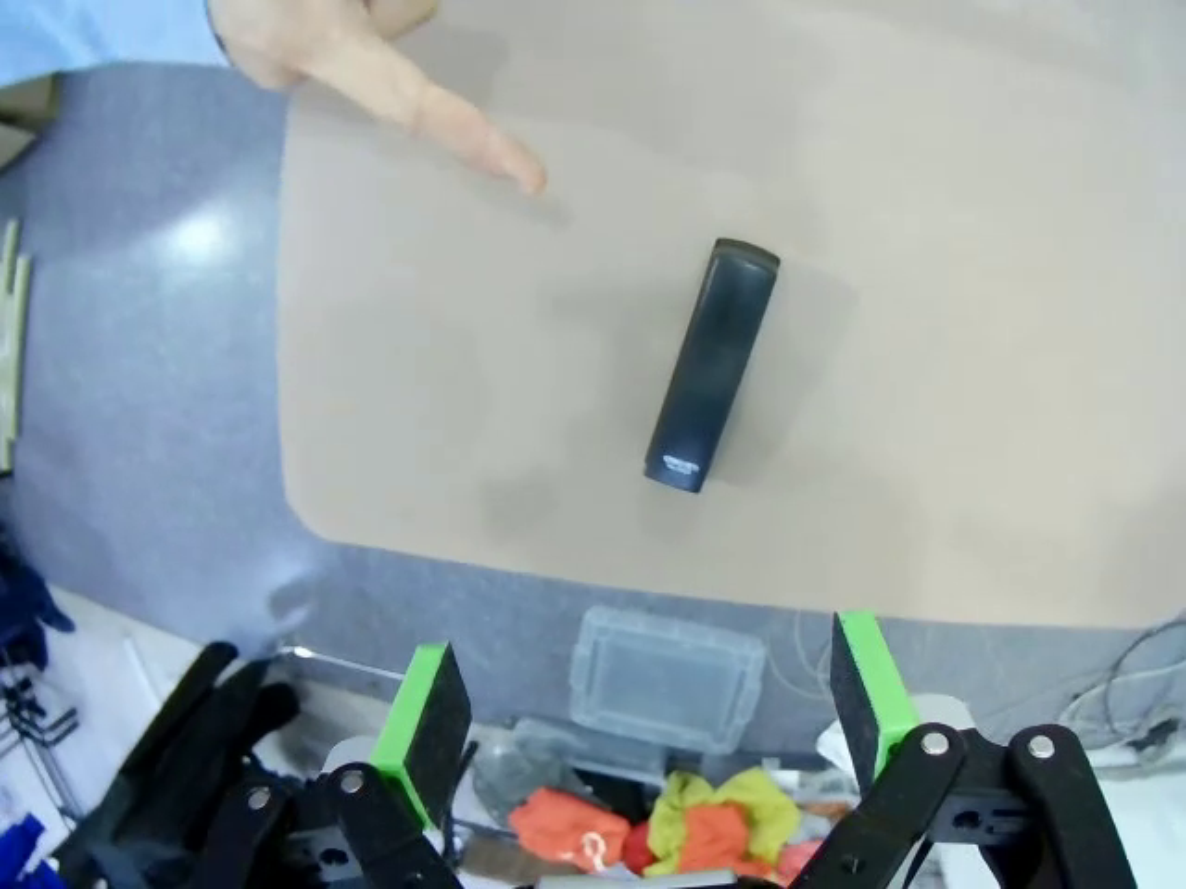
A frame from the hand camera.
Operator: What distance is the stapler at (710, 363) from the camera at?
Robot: I'd estimate 28.7 centimeters.
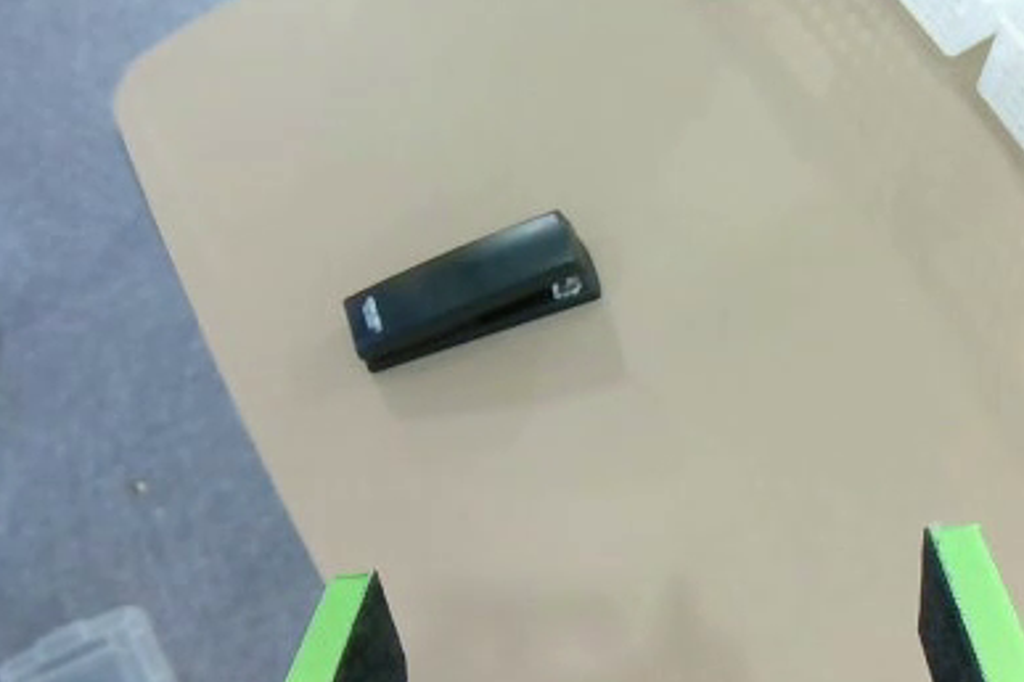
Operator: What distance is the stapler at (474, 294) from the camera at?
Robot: I'd estimate 43.0 centimeters.
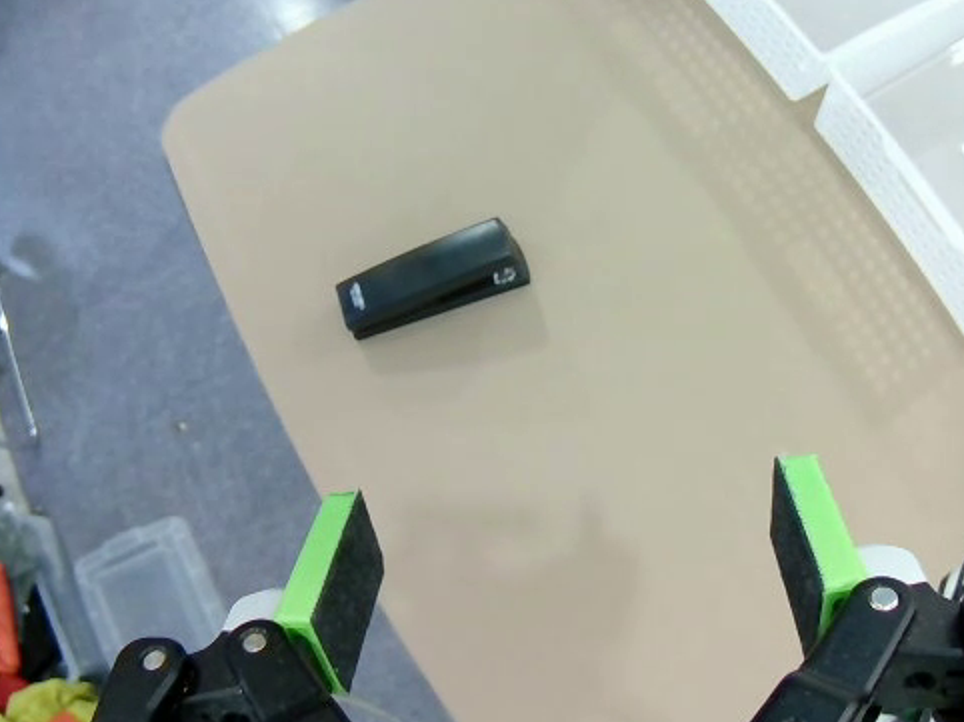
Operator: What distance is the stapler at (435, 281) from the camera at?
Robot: I'd estimate 43.0 centimeters.
